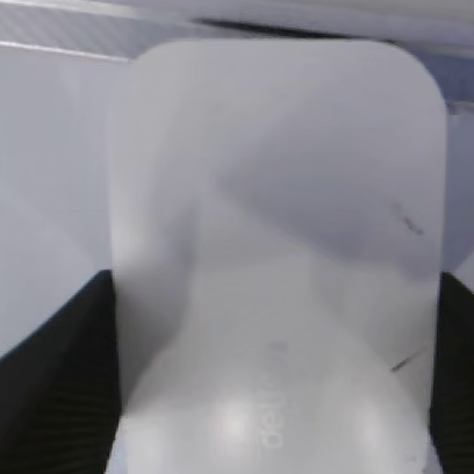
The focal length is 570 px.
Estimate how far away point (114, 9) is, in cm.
10.9
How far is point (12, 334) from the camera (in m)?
0.133
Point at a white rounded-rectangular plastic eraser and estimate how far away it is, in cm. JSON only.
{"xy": [278, 166], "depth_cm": 9.9}
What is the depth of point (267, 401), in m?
0.106
